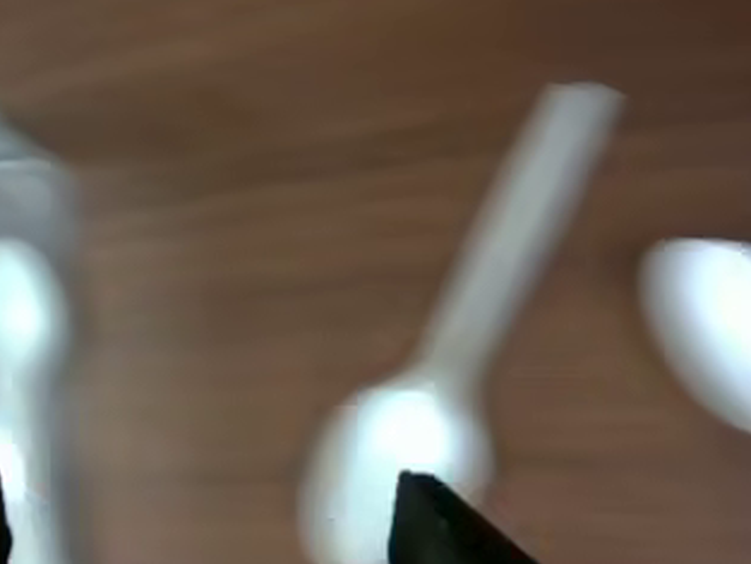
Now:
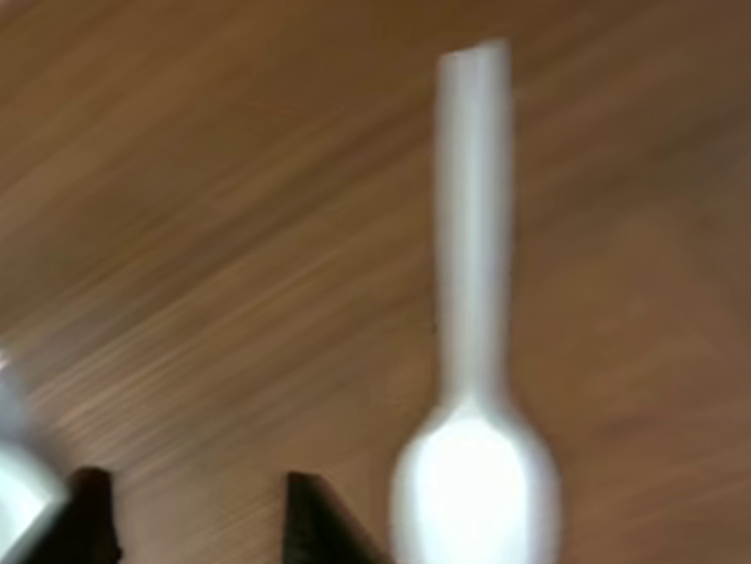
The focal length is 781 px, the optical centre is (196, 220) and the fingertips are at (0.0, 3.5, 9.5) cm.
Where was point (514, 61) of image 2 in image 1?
[623, 113]
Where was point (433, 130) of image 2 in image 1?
[512, 143]
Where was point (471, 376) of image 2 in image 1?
[448, 358]
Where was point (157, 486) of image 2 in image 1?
[137, 342]
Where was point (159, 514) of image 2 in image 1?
[128, 365]
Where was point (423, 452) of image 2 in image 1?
[375, 402]
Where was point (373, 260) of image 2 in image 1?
[406, 229]
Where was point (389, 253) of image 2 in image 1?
[423, 229]
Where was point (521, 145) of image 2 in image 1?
[594, 185]
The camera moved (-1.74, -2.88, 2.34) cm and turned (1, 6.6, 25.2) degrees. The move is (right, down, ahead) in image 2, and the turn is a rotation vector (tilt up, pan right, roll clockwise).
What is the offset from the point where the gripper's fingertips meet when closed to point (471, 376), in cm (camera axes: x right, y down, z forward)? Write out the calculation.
In image 1: (448, 358)
Lens distortion: small
Without the rotation = (448, 358) rotated by (-1, -6.6, -25.2) degrees = (391, 269)
Parallax in y = 269 − 376 = -107 px
Pixels from centre = 269 − 220 = 49 px
Depth = (focal length × move down − pixels from centre × move ahead) / parallax = (781 × (-2.88) − 49 × 2.34) / (-107) = (-2249.28 − 114.66) / (-107) = -2363.94 / (-107) = 22.1 cm
Right of the camera = (x − centre x) × depth / focal length = (471 − 196) × 22.1 / 781 = 7.8 cm
Down from the camera = (y − centre y) × depth / focal length = (376 − 220) × 22.1 / 781 = 4.4 cm
Offset = (right, down, depth) − fingertips = (7.8, 4.4, 22.1) − (0.0, 3.5, 9.5) = (7.8, 0.9, 12.6) cm
Between the fingers? no
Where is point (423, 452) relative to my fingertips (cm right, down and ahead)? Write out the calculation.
In image 1: (375, 402)
Lens distortion: small
Without the rotation = (375, 402) rotated by (-1, -6.6, -25.2) degrees = (347, 339)
Parallax in y = 339 − 452 = -113 px
Pixels from centre = 339 − 220 = 119 px
Depth = (focal length × move down − pixels from centre × move ahead) / parallax = (781 × (-2.88) − 119 × 2.34) / (-113) = (-2249.28 − 278.46) / (-113) = -2527.74 / (-113) = 22.4 cm
Right of the camera = (x − centre x) × depth / focal length = (423 − 196) × 22.4 / 781 = 6.5 cm
Down from the camera = (y − centre y) × depth / focal length = (452 − 220) × 22.4 / 781 = 6.7 cm
Offset = (right, down, depth) − fingertips = (6.5, 6.7, 22.4) − (0.0, 3.5, 9.5) = (6.5, 3.2, 12.9) cm
Between the fingers? no
